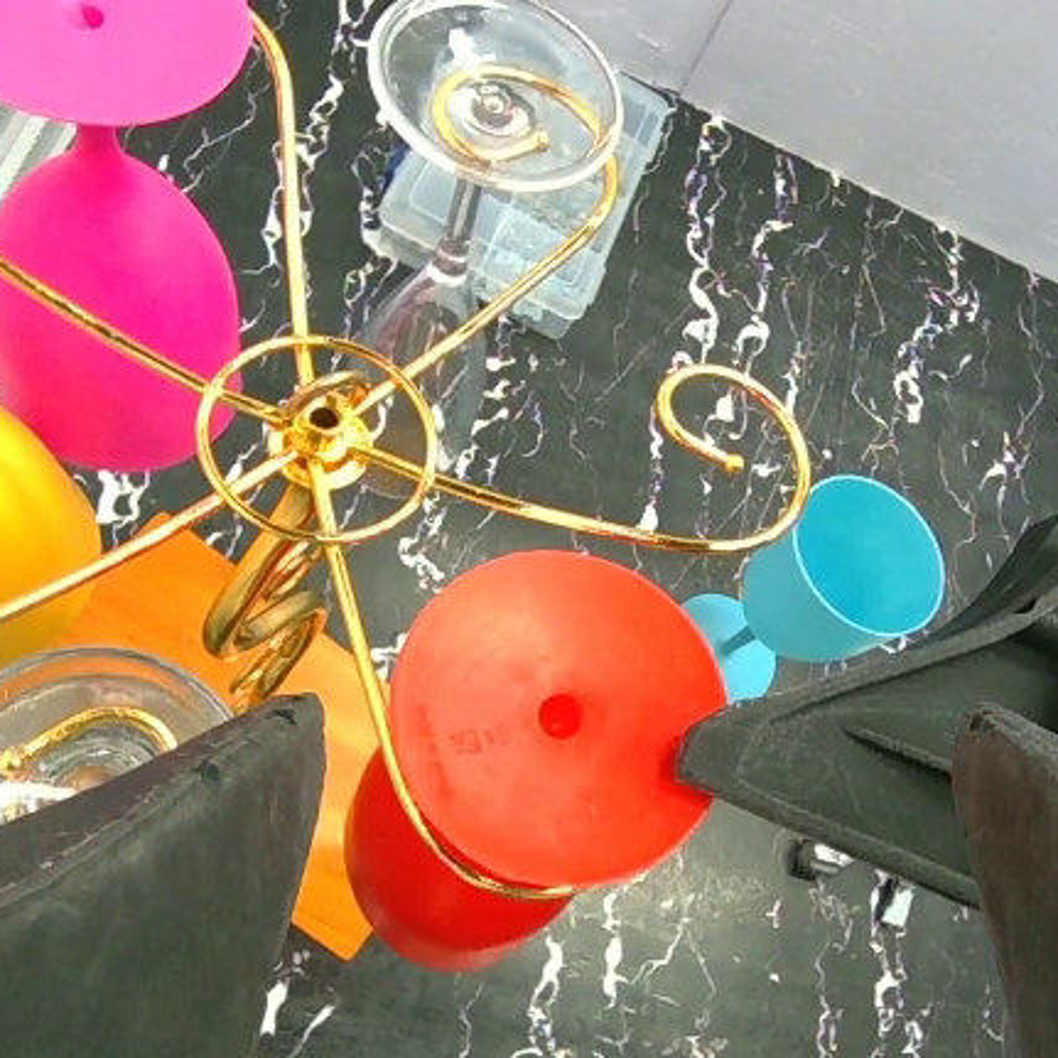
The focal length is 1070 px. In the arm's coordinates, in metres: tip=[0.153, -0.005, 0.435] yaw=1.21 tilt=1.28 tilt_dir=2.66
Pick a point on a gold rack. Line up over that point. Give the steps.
Gold rack: pixel (335, 460)
Spot straight below the gripper: (489, 816)
Gap right in the picture: about -0.037 m
Gap up in the picture: about 0.089 m
Picture right, in the arm's axes = (cos(yaw), sin(yaw)) = (cos(1.21), sin(1.21)) = (0.353, 0.936)
Picture up, in the arm's axes = (-sin(yaw), cos(yaw)) = (-0.936, 0.353)
Move = gap right * picture right + gap up * picture up = -0.037 * (0.353, 0.936) + 0.089 * (-0.936, 0.353) = (-0.096, -0.003) m
Goal = tip + move = (0.153, -0.005) + (-0.096, -0.003) = (0.057, -0.008) m
Distance to move = sqrt((-0.096)^2 + (-0.003)^2) = 0.096 m
Lined up already (within 0.02 m)? 0.096 >= 0.02, so no
